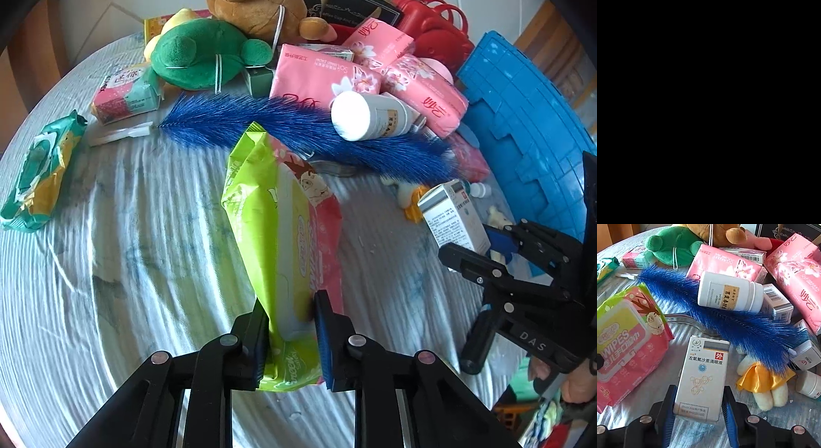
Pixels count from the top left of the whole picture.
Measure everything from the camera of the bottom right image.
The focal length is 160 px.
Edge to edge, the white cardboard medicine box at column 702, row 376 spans 31 mm.
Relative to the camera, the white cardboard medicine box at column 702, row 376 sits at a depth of 106 mm.
